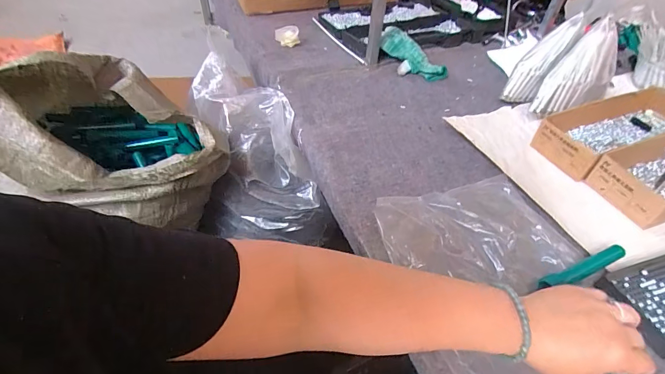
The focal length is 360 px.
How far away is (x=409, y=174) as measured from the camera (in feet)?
1.844

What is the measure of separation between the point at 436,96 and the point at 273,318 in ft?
1.971

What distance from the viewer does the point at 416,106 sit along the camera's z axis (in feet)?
2.306

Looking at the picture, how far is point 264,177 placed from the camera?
2.251 ft

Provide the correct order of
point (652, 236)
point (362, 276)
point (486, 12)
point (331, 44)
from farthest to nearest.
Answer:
point (486, 12)
point (331, 44)
point (652, 236)
point (362, 276)

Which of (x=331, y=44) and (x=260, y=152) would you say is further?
(x=331, y=44)

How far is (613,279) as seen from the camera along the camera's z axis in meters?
0.417

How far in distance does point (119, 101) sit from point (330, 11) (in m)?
0.604

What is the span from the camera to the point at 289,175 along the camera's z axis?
26.95 inches

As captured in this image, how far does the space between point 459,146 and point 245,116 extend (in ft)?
1.287

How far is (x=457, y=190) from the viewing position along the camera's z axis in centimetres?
51.6

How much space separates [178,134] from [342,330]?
596 mm

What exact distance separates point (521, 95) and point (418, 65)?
21.4 centimetres

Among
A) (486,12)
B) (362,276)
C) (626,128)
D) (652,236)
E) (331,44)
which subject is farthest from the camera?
(486,12)

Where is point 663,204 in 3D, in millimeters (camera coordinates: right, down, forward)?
(438, 23, 482)

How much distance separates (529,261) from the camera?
0.438 m

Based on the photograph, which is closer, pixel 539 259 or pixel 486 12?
pixel 539 259

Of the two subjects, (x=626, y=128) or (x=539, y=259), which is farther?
(x=626, y=128)

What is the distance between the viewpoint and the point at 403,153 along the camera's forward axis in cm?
59.7

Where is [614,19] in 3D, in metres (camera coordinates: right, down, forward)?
(0.470, -0.280, 0.607)

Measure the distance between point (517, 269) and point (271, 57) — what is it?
685 mm

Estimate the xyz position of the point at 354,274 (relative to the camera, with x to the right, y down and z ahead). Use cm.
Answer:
(1.7, 6.9, 28.7)

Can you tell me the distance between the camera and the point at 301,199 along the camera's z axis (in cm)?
68.9
